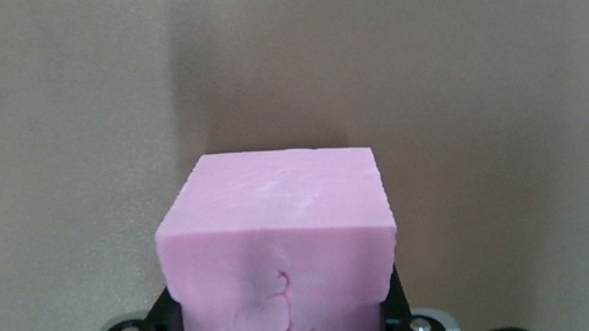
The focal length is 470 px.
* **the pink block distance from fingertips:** 5.7 centimeters
